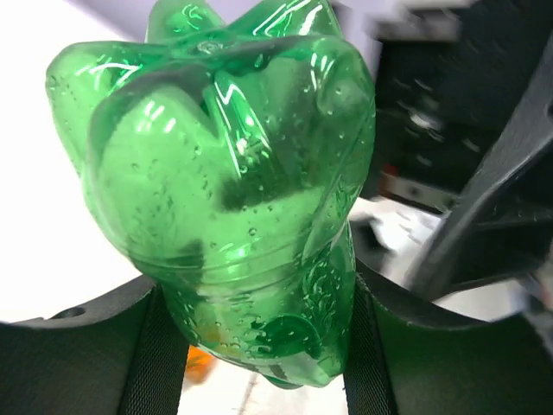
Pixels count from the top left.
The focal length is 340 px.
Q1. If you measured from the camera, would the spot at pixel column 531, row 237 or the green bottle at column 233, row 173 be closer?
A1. Looks like the green bottle at column 233, row 173.

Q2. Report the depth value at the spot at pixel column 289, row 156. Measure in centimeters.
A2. Roughly 7.1 cm.

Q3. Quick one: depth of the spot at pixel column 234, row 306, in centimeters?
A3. About 8.2 cm.

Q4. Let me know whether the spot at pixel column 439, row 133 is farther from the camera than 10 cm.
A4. yep

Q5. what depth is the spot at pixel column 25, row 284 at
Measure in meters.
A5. 0.360 m or so.

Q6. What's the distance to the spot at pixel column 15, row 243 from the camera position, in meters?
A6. It's roughly 0.376 m from the lens.

